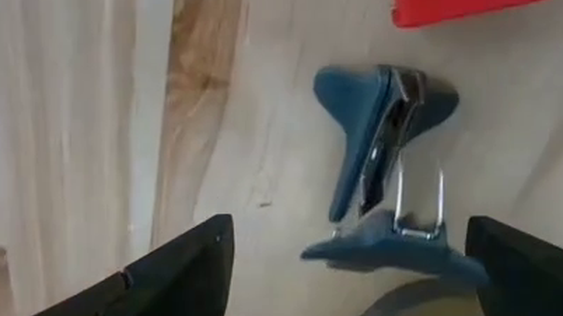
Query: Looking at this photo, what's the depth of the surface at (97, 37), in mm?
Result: 111
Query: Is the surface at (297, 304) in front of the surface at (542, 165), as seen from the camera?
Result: no
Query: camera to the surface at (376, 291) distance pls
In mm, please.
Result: 158
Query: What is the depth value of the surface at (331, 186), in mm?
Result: 134
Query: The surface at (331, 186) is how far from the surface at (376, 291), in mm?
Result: 50
